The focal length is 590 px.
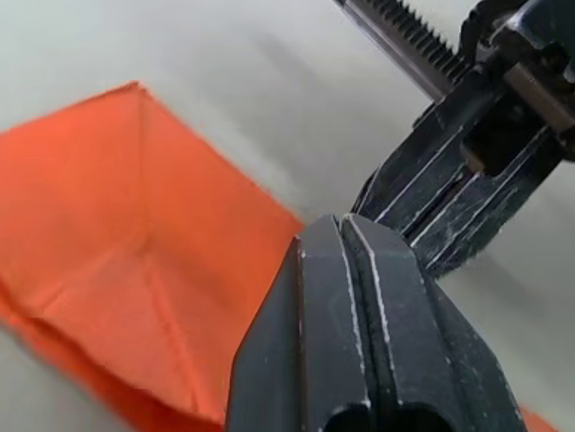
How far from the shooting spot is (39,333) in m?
0.12

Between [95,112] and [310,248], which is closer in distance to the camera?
[310,248]

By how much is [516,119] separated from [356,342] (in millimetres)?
98

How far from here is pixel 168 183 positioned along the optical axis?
15.6cm

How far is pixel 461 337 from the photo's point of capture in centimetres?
6.8

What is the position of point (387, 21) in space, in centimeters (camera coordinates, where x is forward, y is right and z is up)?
(16.2, 2.8, 5.5)

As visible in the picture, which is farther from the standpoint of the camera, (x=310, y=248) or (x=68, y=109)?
(x=68, y=109)

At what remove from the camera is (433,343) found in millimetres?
64

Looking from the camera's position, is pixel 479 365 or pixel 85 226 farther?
pixel 85 226

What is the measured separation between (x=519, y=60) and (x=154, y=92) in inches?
4.32

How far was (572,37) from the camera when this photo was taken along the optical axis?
0.12 metres

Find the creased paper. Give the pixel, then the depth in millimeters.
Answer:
(116, 230), 138 millimeters

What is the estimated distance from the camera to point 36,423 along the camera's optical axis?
0.370 ft

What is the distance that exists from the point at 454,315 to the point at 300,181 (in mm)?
118

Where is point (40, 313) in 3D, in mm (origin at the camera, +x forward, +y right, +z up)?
(121, -51, -20)

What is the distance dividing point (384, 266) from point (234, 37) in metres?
0.17

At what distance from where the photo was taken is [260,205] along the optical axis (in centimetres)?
16.7

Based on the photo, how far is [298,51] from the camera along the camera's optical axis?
0.23m
